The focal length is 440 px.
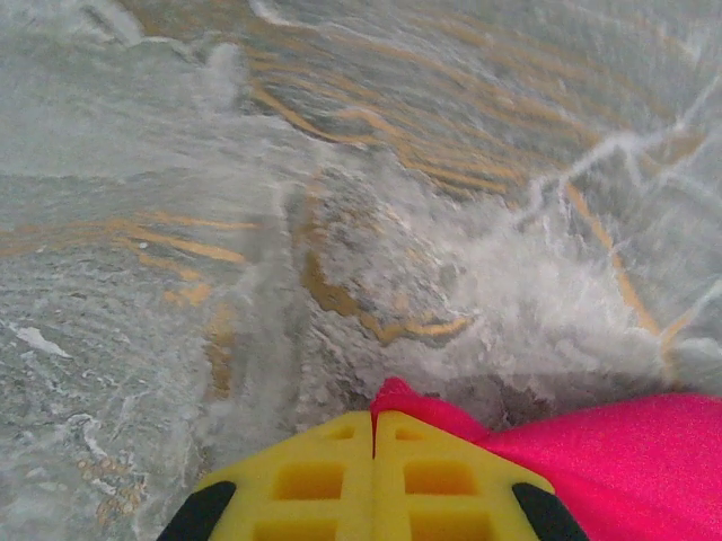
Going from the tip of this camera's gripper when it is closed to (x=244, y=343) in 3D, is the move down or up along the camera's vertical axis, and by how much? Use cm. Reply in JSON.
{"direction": "up", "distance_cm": 1.8}

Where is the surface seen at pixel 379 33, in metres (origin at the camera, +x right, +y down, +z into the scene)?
(0.003, -0.056, 0.104)

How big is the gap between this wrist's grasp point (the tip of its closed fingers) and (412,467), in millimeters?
24

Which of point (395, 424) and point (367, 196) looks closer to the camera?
point (395, 424)

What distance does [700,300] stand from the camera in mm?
119

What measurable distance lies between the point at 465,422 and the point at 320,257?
54 mm

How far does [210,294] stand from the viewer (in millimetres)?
103

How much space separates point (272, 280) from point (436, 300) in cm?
4.0

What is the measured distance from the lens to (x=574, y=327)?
0.377 ft

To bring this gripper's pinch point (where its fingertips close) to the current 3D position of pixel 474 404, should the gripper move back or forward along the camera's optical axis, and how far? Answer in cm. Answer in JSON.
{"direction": "forward", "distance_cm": 2.0}

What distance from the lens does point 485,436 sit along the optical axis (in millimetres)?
111

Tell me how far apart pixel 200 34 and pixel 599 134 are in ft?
0.327

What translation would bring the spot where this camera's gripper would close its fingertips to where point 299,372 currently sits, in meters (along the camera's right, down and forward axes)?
(-0.017, -0.011, 0.014)

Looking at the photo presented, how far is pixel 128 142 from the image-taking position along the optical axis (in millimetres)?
99

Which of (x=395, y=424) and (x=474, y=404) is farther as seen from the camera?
(x=474, y=404)

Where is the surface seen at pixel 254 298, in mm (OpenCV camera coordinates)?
(-26, 6, 104)

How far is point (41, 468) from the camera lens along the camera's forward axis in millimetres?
101

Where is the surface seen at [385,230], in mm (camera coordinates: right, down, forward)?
(5, -10, 107)

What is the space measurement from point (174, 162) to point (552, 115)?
0.302ft

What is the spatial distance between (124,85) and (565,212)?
10.9cm

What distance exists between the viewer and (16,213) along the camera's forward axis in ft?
0.318

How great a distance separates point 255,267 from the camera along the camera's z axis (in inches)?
4.09

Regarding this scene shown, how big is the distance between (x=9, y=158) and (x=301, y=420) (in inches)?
3.48

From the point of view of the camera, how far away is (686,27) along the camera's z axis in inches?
4.46
